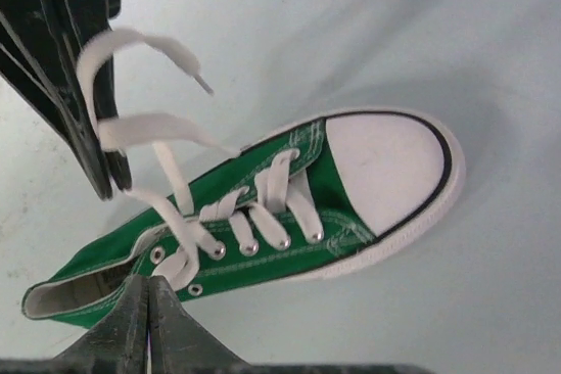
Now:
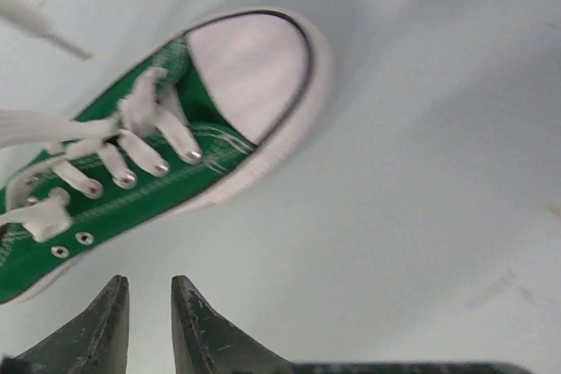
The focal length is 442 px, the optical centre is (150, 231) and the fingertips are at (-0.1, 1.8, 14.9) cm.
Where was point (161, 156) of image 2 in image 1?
[286, 233]
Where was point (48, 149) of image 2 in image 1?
[181, 208]
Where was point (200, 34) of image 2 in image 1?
[339, 123]
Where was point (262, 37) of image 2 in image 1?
[400, 139]
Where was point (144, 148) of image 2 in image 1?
[272, 223]
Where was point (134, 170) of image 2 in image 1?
[258, 240]
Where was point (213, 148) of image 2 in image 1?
[336, 234]
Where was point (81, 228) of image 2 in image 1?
[195, 281]
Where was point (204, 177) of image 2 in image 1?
[321, 256]
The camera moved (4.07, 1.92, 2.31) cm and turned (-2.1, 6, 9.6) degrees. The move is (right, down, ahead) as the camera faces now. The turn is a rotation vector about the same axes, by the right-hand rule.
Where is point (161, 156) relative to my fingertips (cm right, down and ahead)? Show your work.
Match in image 1: (286, 233)
Lens distortion: small
Corrected for the turn = (286, 233) rotated by (2.1, -6, -9.6) degrees = (234, 199)
Parallax in x = 234 - 161 = 73 px
Pixels from centre = 234 - 150 = 84 px
Depth = (focal length * move right - pixels from centre * move ahead) / parallax = (442 * 4.07 - 84 * 2.31) / 73 = (1798.94 - 194.04) / 73 = 1604.9 / 73 = 22.0 cm
Right of the camera = (x - centre x) * depth / focal length = (161 - 150) * 22.0 / 442 = 0.5 cm
Down from the camera = (y - centre y) * depth / focal length = (156 - 231) * 22.0 / 442 = -3.7 cm
Offset = (right, down, depth) - fingertips = (0.5, -3.7, 22.0) - (-0.1, 1.8, 14.9) = (0.6, -5.5, 7.1) cm
If I closed now, would that point be between the fingertips? no
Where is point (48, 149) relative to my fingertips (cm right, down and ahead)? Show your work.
Match in image 1: (181, 208)
Lens distortion: small
Corrected for the turn = (181, 208) rotated by (2.1, -6, -9.6) degrees = (129, 191)
Parallax in x = 129 - 48 = 81 px
Pixels from centre = 129 - 150 = -21 px
Depth = (focal length * move right - pixels from centre * move ahead) / parallax = (442 * 4.07 - (-21) * 2.31) / 81 = (1798.94 - (-48.51)) / 81 = 1847.45 / 81 = 22.8 cm
Right of the camera = (x - centre x) * depth / focal length = (48 - 150) * 22.8 / 442 = -5.3 cm
Down from the camera = (y - centre y) * depth / focal length = (149 - 231) * 22.8 / 442 = -4.2 cm
Offset = (right, down, depth) - fingertips = (-5.3, -4.2, 22.8) - (-0.1, 1.8, 14.9) = (-5.2, -6.0, 7.9) cm
If I closed now, would that point be between the fingertips? no
